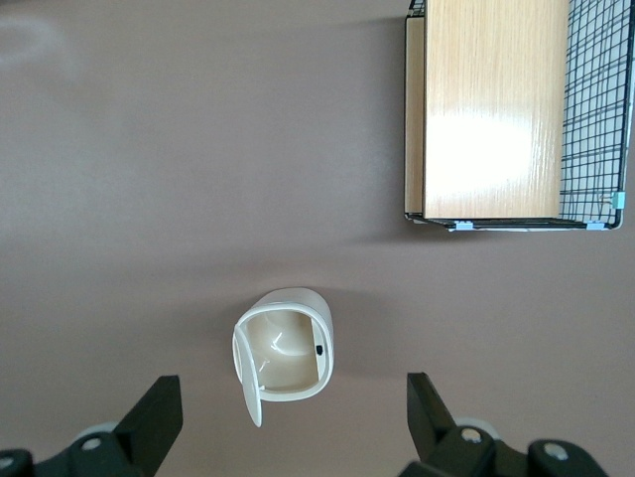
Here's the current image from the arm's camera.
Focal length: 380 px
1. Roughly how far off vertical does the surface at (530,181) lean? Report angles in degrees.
89
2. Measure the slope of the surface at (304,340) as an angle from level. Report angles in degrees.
4
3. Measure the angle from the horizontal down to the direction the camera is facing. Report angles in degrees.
83
